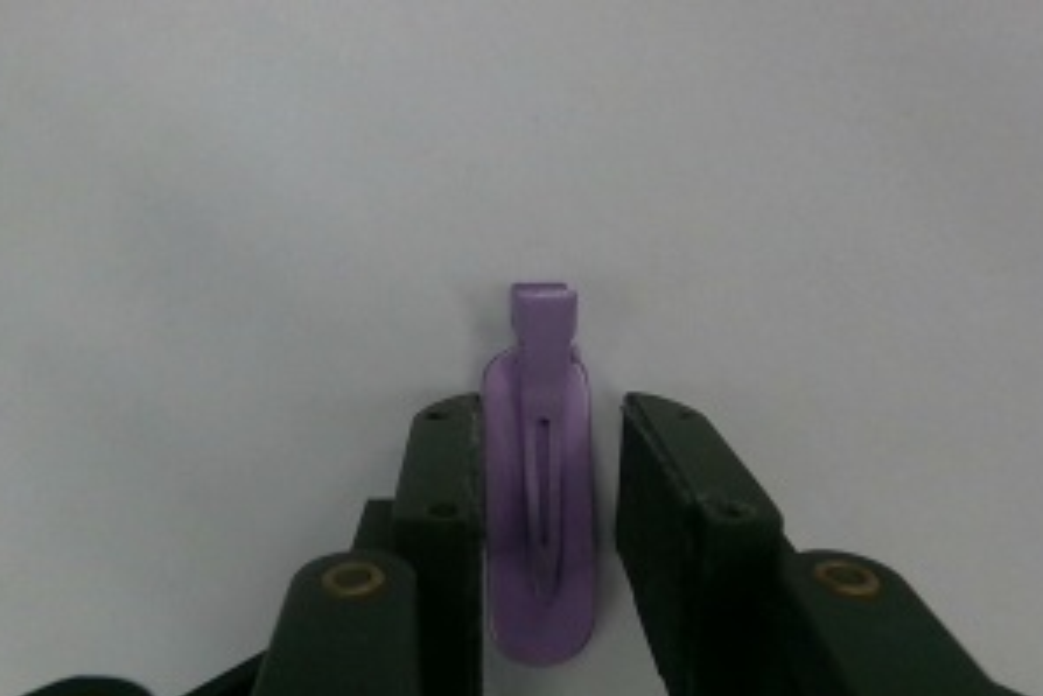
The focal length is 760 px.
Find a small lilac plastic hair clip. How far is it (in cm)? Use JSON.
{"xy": [537, 396], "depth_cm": 9.4}
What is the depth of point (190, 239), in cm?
11.1
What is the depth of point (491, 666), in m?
0.11
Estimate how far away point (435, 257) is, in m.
0.11
